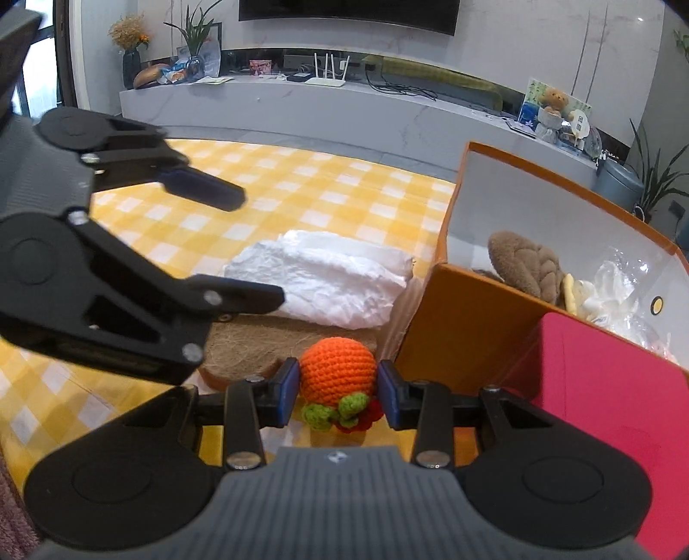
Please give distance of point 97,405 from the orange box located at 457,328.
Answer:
9.5 inches
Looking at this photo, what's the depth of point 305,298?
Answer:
7.5 inches
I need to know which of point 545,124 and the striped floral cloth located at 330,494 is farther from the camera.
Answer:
I can't see the striped floral cloth here.
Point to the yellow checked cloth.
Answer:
302,190
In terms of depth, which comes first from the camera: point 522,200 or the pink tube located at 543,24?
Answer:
I can't answer that: there isn't a pink tube in the photo.
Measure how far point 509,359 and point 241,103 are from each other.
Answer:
74.0 inches
